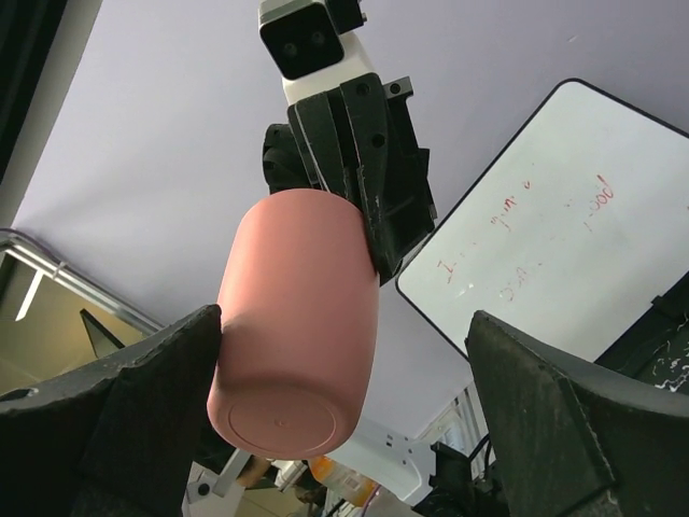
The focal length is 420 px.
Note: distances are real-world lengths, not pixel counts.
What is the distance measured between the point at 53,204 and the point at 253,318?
842mm

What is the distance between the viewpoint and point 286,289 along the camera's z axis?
0.16m

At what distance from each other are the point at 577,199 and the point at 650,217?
90mm

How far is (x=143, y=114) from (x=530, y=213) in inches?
25.83

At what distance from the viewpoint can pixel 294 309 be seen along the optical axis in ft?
0.49

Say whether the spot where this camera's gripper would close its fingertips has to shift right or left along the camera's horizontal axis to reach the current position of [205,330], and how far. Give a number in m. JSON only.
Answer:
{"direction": "left", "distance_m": 0.042}

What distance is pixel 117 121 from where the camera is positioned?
72.9cm

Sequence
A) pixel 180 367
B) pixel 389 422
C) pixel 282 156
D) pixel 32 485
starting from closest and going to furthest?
pixel 32 485 < pixel 180 367 < pixel 282 156 < pixel 389 422

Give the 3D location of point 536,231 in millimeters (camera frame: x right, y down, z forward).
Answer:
(274, -47, 614)

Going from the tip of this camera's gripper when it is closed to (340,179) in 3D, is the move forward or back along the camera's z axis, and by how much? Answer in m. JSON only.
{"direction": "forward", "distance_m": 0.080}

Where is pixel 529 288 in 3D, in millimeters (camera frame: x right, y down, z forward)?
(261, 36, 609)

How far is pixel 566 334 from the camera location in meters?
0.58

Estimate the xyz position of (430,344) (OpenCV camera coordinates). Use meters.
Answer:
(0.159, 0.159, 0.827)

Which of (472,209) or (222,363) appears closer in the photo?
(222,363)

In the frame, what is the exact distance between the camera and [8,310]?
2.56m

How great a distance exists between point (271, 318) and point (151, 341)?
4.6 centimetres

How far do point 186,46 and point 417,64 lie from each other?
37.3 cm

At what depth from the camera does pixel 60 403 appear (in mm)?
68

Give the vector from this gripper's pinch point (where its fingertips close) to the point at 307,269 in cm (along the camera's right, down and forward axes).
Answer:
(-1.4, -1.7, 1.6)

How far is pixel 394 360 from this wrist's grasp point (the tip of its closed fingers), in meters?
0.73

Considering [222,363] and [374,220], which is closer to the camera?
[222,363]

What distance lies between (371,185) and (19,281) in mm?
2997

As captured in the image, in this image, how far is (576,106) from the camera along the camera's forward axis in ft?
1.99

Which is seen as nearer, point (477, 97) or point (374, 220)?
point (374, 220)

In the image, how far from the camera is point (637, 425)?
0.06 metres

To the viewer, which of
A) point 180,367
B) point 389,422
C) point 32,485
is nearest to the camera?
point 32,485

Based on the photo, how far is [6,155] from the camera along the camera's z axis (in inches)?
84.02
